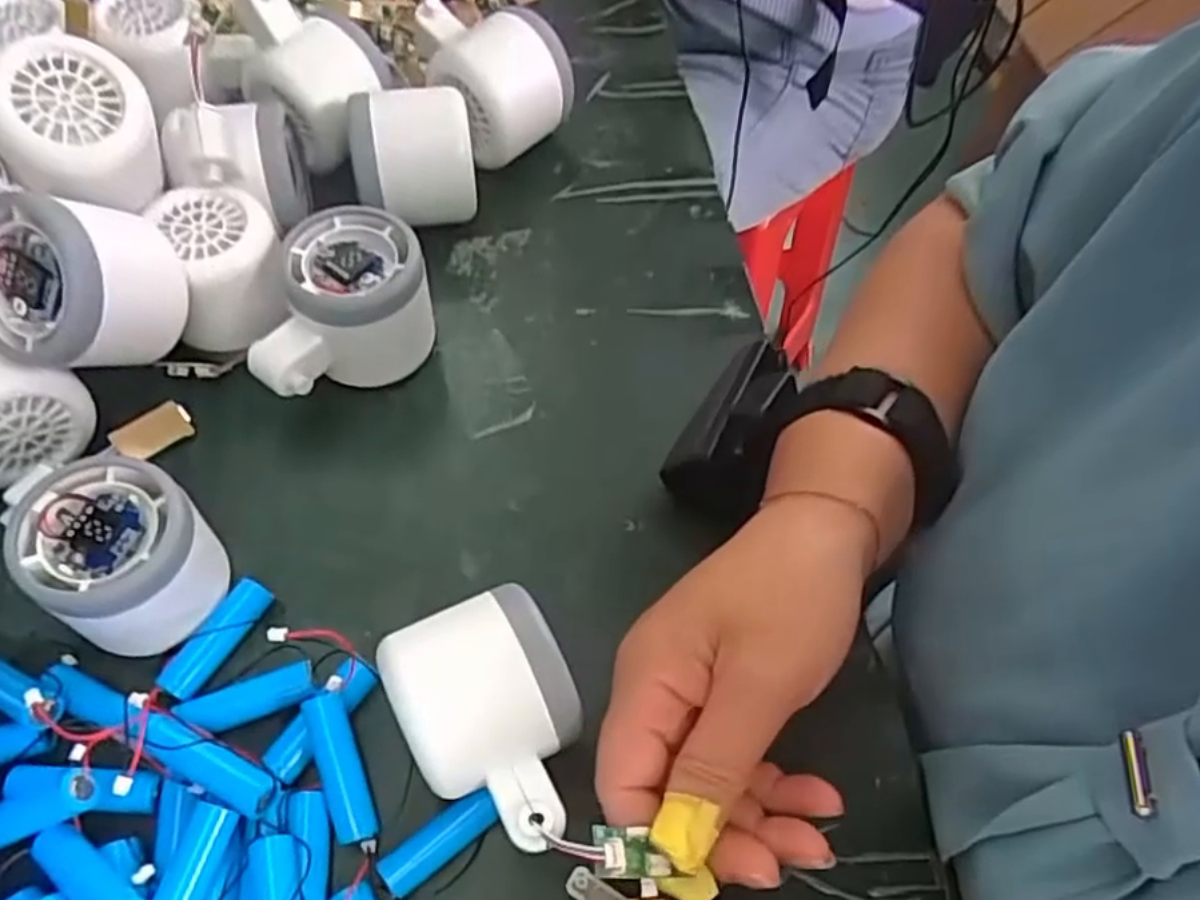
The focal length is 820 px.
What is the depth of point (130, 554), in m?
0.273
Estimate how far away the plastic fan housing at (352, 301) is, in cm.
35.3
